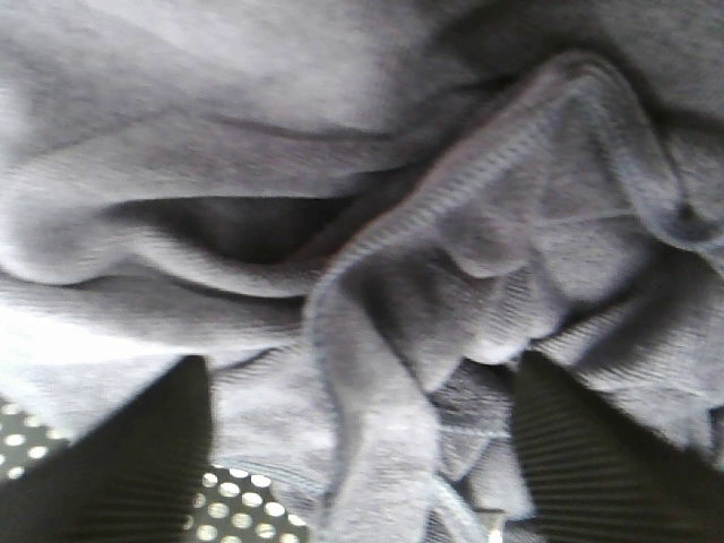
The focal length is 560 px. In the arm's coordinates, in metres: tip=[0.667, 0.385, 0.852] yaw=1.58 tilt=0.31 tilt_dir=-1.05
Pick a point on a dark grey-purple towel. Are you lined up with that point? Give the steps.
Dark grey-purple towel: at (373, 226)
Where the gripper would land: (359, 393)
Offset right in the image: about -0.001 m
Offset up in the image: about 0.036 m
Image right, in the arm's axes = (cos(yaw), sin(yaw)) = (cos(1.58), sin(1.58)) = (-0.009, 1.000)
Image up, in the arm's axes = (-sin(yaw), cos(yaw)) = (-1.000, -0.009)
Move = offset right * image right + offset up * image up = -0.001 * (-0.009, 1.000) + 0.036 * (-1.000, -0.009) = (-0.036, -0.001) m
Goal = tip + move = (0.667, 0.385) + (-0.036, -0.001) = (0.631, 0.384) m
Length of the move = sqrt((-0.036)^2 + (-0.001)^2) = 0.036 m
Lined up (within 0.02 m)? 0.036 >= 0.02, so no
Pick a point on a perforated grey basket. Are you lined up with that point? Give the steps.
Perforated grey basket: at (232, 502)
Where the gripper would land: (359, 393)
Offset right in the image: about -0.060 m
Offset up in the image: about -0.111 m
Image right, in the arm's axes = (cos(yaw), sin(yaw)) = (cos(1.58), sin(1.58)) = (-0.009, 1.000)
Image up, in the arm's axes = (-sin(yaw), cos(yaw)) = (-1.000, -0.009)
Move = offset right * image right + offset up * image up = -0.060 * (-0.009, 1.000) + (-0.111) * (-1.000, -0.009) = (0.112, -0.059) m
Goal = tip + move = (0.667, 0.385) + (0.112, -0.059) = (0.779, 0.326) m
Length of the move = sqrt(0.112^2 + (-0.059)^2) = 0.127 m
Lined up (within 0.02 m)? 0.127 >= 0.02, so no
